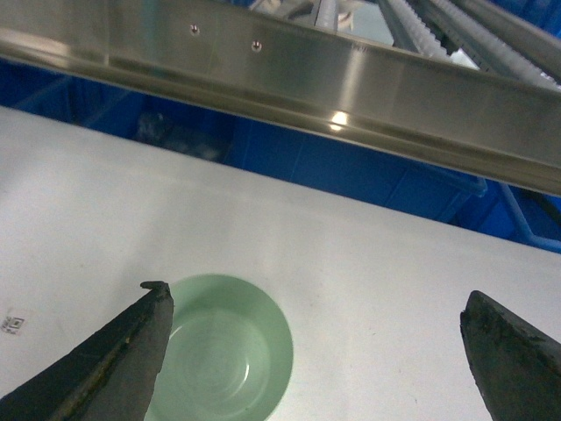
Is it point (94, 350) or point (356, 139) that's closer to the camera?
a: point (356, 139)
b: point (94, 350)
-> b
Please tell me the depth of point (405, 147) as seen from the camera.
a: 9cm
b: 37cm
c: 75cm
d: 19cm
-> b
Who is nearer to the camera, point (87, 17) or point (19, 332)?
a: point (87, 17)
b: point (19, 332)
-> b
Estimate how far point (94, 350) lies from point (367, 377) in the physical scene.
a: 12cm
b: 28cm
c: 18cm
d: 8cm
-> b
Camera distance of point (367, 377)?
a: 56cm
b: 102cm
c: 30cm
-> c
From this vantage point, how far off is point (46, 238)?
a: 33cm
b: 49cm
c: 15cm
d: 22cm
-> a
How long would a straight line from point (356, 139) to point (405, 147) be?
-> 5cm
